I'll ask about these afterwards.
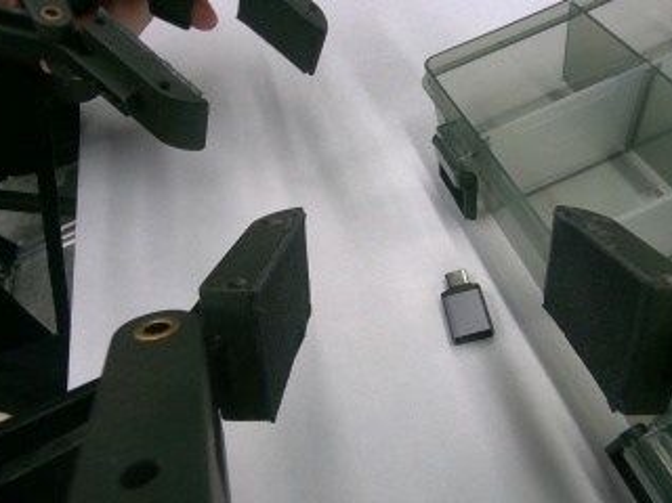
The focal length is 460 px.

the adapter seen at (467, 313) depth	15.5 cm
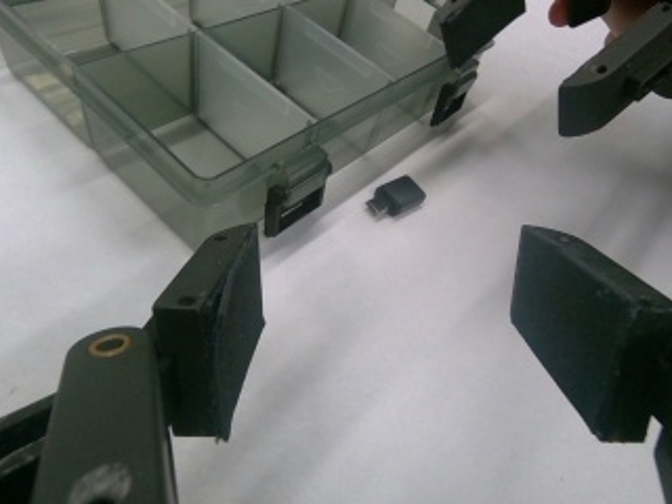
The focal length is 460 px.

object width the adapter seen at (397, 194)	1.6 cm
